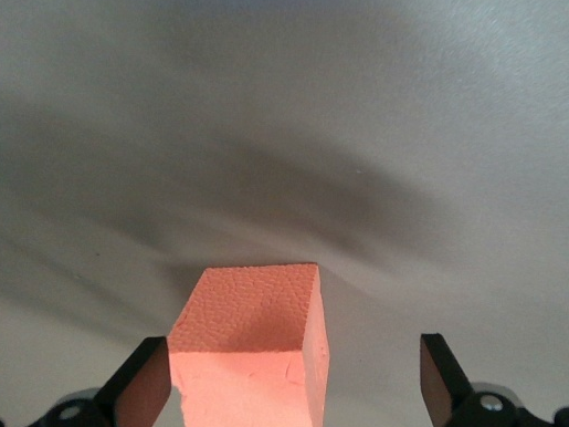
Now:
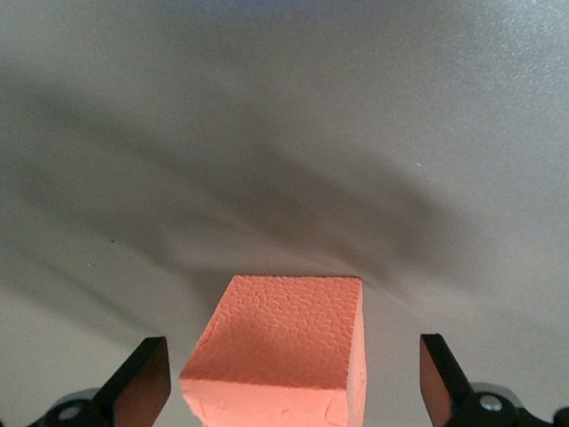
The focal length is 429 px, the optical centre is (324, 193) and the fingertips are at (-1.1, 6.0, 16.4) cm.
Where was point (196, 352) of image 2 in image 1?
[173, 332]
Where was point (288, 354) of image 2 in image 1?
[253, 327]
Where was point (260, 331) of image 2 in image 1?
[229, 311]
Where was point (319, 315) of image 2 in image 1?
[280, 295]
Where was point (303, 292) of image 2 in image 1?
[266, 278]
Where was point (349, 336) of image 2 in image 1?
[306, 310]
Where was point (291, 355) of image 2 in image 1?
[255, 328]
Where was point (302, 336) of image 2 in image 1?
[265, 313]
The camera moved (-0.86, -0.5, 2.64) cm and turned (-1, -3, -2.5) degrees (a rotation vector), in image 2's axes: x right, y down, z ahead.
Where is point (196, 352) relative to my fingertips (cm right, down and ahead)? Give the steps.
Match in image 1: (173, 332)
Lens distortion: small
With the camera's turn undone = (173, 332) rotated by (1, 3, 2.5) degrees = (193, 315)
Disparity in y = 315 − 352 = -37 px
Pixels from centre = 315 − 193 = 122 px
Depth = (focal length × move down − pixels from centre × move ahead) ÷ disparity = (429 × (-0.5) − 122 × 2.64) ÷ (-37) = (-214.5 − 322.08) ÷ (-37) = -536.58 ÷ (-37) = 14.5 cm
Right of the camera = (x − centre x) × depth ÷ focal length = (196 − 324) × 14.5 ÷ 429 = -4.3 cm
Down from the camera = (y − centre y) × depth ÷ focal length = (352 − 193) × 14.5 ÷ 429 = 5.4 cm
Offset = (right, down, depth) − fingertips = (-4.3, 5.4, 14.5) − (-1.1, 6.0, 16.4) = (-3.2, -0.6, -1.9) cm
Is that point where the fingertips would close? maybe
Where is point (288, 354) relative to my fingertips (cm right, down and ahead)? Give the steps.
Match in image 1: (253, 327)
Lens distortion: small
With the camera's turn undone = (253, 327) rotated by (1, 3, 2.5) degrees = (271, 315)
Disparity in y = 315 − 354 = -39 px
Pixels from centre = 315 − 193 = 122 px
Depth = (focal length × move down − pixels from centre × move ahead) ÷ disparity = (429 × (-0.5) − 122 × 2.64) ÷ (-39) = (-214.5 − 322.08) ÷ (-39) = -536.58 ÷ (-39) = 13.8 cm
Right of the camera = (x − centre x) × depth ÷ focal length = (288 − 324) × 13.8 ÷ 429 = -1.2 cm
Down from the camera = (y − centre y) × depth ÷ focal length = (354 − 193) × 13.8 ÷ 429 = 5.2 cm
Offset = (right, down, depth) − fingertips = (-1.2, 5.2, 13.8) − (-1.1, 6.0, 16.4) = (-0.1, -0.8, -2.6) cm
Is that point where the fingertips would close? maybe
